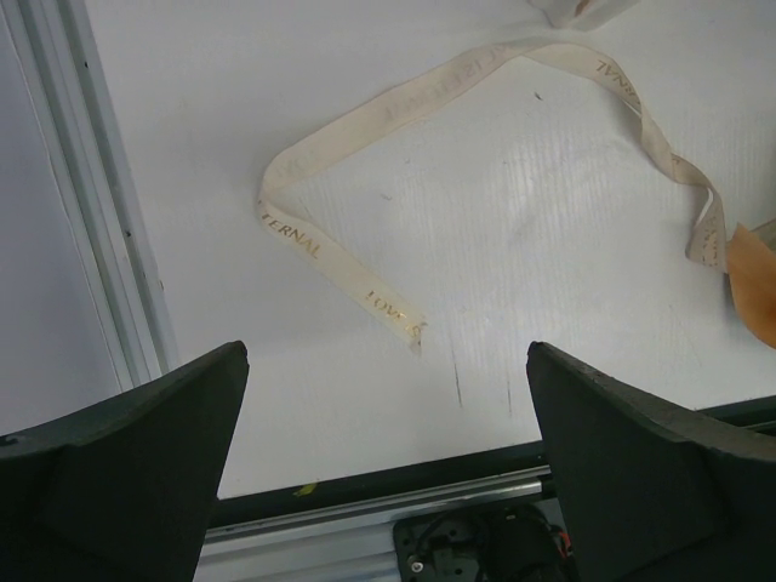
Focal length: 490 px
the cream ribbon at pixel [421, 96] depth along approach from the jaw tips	239 millimetres
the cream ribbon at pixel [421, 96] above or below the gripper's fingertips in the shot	above
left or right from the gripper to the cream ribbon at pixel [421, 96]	right
